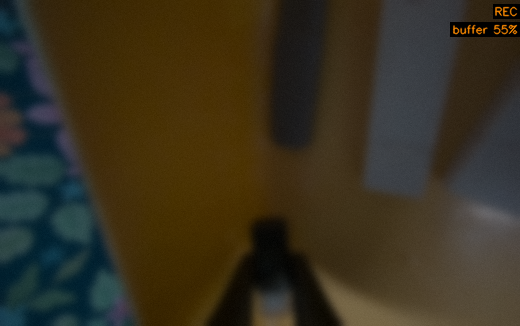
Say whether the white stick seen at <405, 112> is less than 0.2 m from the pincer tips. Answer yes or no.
yes
